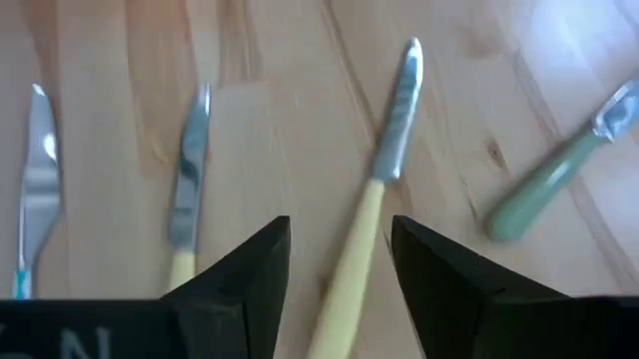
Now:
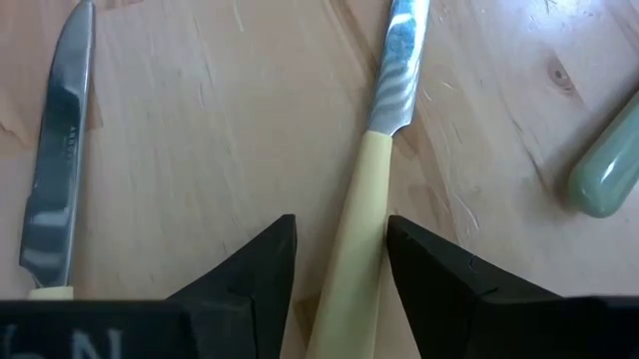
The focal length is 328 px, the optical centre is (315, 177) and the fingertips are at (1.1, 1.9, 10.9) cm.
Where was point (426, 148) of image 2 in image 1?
[406, 194]
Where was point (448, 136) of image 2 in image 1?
[420, 187]
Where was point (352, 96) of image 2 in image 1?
[363, 156]
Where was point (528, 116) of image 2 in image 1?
[472, 176]
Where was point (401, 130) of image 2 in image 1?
[392, 180]
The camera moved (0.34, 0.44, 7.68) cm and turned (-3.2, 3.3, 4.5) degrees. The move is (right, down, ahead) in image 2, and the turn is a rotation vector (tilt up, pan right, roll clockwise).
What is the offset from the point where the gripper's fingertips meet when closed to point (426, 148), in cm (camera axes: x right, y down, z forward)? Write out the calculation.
Same point in image 1: (406, 194)
Lens distortion: small
Corrected for the turn = (406, 194) rotated by (3.2, -3.3, -4.5) degrees = (386, 169)
Parallax in x = 386 - 426 = -40 px
Pixels from centre = 386 - 315 = 71 px
Depth = (focal length * move right - pixels from centre * move ahead) / parallax = (328 * 0.34 - 71 * 7.68) / (-40) = (111.52 - 545.28) / (-40) = -433.76 / (-40) = 10.8 cm
Right of the camera = (x - centre x) * depth / focal length = (426 - 315) * 10.8 / 328 = 3.7 cm
Down from the camera = (y - centre y) * depth / focal length = (148 - 177) * 10.8 / 328 = -1.0 cm
Offset = (right, down, depth) - fingertips = (3.7, -1.0, 10.8) - (1.1, 1.9, 10.9) = (2.6, -2.9, -0.1) cm
Between the fingers? no
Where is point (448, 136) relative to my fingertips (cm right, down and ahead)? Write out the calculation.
Same point in image 1: (420, 187)
Lens distortion: small
Corrected for the turn = (420, 187) rotated by (3.2, -3.3, -4.5) degrees = (399, 161)
Parallax in x = 399 - 448 = -49 px
Pixels from centre = 399 - 315 = 84 px
Depth = (focal length * move right - pixels from centre * move ahead) / parallax = (328 * 0.34 - 84 * 7.68) / (-49) = (111.52 - 645.12) / (-49) = -533.6 / (-49) = 10.9 cm
Right of the camera = (x - centre x) * depth / focal length = (448 - 315) * 10.9 / 328 = 4.4 cm
Down from the camera = (y - centre y) * depth / focal length = (136 - 177) * 10.9 / 328 = -1.4 cm
Offset = (right, down, depth) - fingertips = (4.4, -1.4, 10.9) - (1.1, 1.9, 10.9) = (3.3, -3.3, 0.0) cm
Between the fingers? no
